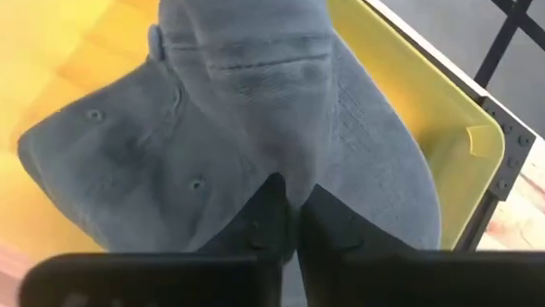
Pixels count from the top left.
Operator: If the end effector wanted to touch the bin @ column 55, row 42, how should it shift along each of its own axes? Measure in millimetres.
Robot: left 136; up 41; forward 103
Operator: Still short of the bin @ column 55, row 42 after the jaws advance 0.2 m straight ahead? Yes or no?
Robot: no
